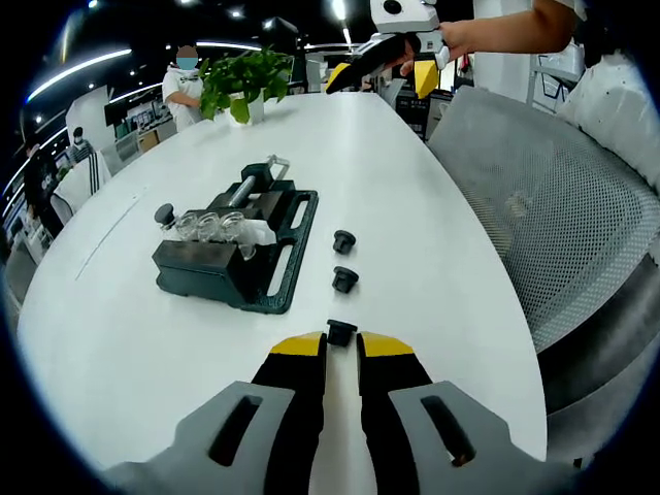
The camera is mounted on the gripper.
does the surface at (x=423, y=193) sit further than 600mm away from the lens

Nope

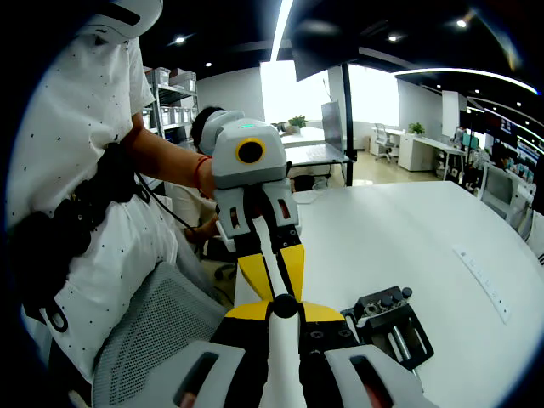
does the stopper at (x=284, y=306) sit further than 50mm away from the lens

Yep

